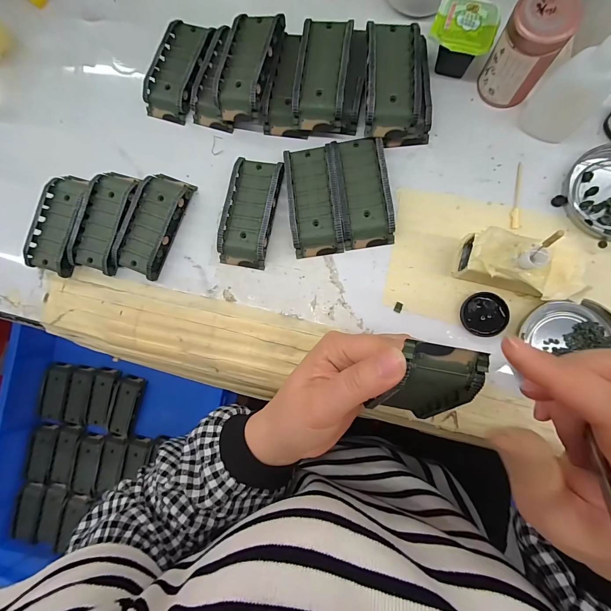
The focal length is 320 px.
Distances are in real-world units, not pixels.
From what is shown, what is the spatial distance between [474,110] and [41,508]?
2.743 ft

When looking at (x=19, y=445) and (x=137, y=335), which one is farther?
(x=19, y=445)

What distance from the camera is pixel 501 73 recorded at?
0.26 metres

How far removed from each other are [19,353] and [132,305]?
0.38 metres

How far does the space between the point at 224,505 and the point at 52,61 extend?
505mm

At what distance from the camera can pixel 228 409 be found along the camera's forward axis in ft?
0.88

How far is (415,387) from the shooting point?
23.1cm

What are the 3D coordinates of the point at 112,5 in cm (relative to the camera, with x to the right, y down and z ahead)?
(-21.0, -32.7, 34.8)

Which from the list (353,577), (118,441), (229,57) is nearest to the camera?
(353,577)

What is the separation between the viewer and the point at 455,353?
163mm

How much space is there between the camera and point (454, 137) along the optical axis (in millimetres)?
285

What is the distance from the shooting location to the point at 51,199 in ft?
1.02

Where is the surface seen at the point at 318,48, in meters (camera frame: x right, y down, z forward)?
(0.011, -0.229, 0.284)

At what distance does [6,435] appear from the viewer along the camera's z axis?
51.5 centimetres

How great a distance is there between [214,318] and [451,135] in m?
0.27

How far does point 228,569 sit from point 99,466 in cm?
48.7

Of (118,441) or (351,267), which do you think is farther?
(118,441)

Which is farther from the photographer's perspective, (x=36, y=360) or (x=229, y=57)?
(x=36, y=360)

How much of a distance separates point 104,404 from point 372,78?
23.64 inches

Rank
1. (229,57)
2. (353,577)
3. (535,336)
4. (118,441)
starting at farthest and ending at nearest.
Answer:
(118,441)
(229,57)
(535,336)
(353,577)

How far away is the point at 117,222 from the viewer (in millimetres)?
296

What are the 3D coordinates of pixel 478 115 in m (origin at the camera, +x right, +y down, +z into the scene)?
(0.154, -0.170, 0.285)

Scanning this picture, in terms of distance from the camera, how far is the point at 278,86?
0.978 feet
